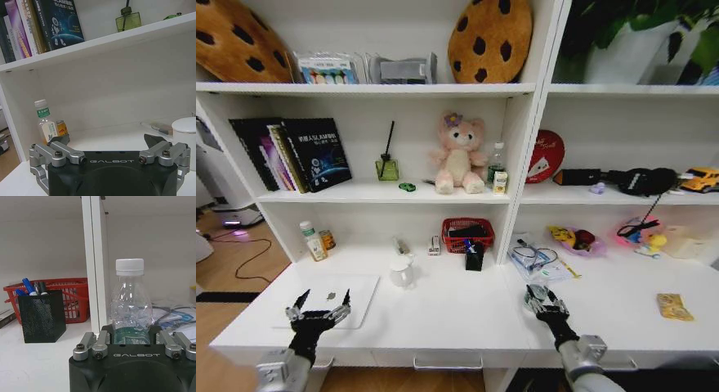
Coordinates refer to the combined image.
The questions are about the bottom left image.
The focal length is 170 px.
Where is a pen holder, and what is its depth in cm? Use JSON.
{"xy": [41, 316], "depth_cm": 36.6}
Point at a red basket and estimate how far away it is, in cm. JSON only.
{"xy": [68, 299], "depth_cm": 45.4}
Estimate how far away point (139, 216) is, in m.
0.58
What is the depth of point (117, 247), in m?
0.60
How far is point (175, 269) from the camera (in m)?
0.62
